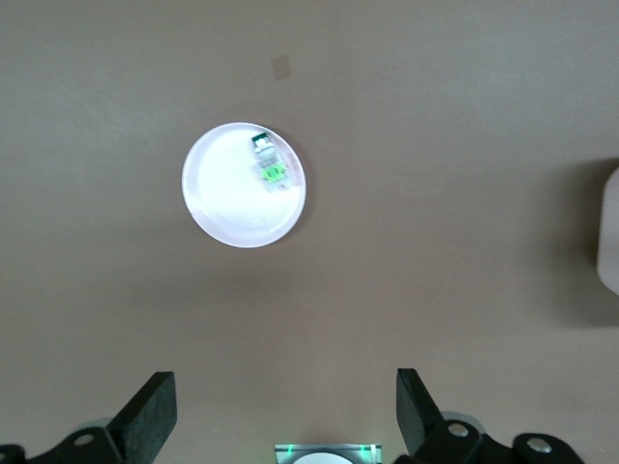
- How far away from the viewer does the plate located at (230,202) sit? Reply in plain English.
- The distance between the lens and the plate located at (230,202) is 57.7 cm.
- Set the gripper width for the plate located at (230,202): how wide is it? Reply in plain English.
- In reality, the plate located at (230,202) is 18.6 cm wide.
